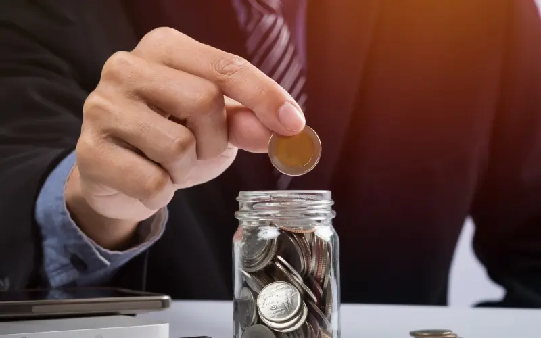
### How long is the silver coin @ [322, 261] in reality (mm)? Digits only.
21

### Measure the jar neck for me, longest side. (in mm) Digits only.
44

